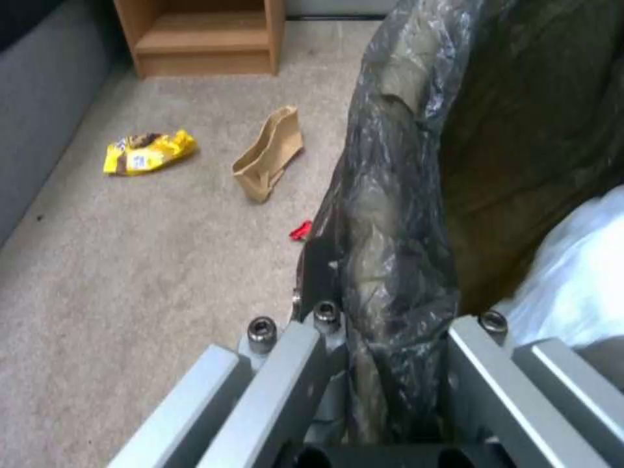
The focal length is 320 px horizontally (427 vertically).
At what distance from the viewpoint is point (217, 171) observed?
2.197 feet

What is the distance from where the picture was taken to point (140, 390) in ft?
1.386

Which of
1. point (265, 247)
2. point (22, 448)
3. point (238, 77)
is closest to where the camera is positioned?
point (22, 448)

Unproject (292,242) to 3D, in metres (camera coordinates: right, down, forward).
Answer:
(-0.034, 0.004, 0.553)

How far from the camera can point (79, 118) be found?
76.6 cm

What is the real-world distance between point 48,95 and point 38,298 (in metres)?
0.360

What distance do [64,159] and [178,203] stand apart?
0.309 metres

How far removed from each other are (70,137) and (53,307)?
1.249 ft

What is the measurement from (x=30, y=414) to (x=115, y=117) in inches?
22.19

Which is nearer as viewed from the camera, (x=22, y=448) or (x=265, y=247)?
(x=22, y=448)

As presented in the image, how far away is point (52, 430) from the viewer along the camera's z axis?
398 mm

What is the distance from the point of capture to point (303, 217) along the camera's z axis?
1.916 feet

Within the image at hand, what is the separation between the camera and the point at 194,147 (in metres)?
0.714

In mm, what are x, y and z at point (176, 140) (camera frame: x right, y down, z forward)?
(-277, -152, 656)

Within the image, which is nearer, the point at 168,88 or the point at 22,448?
the point at 22,448

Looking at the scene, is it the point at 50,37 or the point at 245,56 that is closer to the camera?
the point at 50,37

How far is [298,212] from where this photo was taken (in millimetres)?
592

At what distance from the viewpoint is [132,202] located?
62.5 cm

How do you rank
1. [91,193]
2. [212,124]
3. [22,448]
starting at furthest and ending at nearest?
[212,124], [91,193], [22,448]

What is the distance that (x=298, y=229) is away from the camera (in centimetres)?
56.3

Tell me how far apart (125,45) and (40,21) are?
335 millimetres

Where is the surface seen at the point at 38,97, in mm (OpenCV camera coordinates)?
(-553, -216, 643)

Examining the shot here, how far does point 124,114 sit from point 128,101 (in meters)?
0.052
